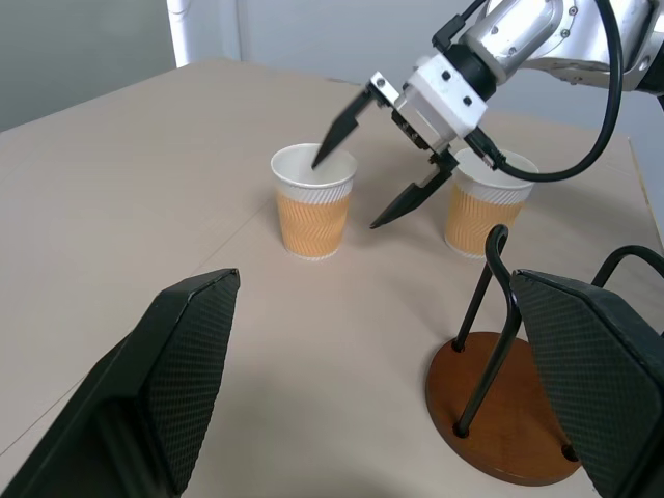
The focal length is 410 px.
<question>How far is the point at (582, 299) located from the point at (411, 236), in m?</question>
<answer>0.315 m</answer>
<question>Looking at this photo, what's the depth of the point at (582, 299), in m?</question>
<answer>0.076 m</answer>
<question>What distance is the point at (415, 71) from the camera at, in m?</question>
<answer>0.252 m</answer>
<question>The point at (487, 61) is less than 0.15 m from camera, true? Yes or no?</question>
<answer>No</answer>
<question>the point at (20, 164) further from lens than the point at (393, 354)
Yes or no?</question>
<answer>Yes</answer>
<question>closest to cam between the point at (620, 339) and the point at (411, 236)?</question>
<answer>The point at (620, 339)</answer>
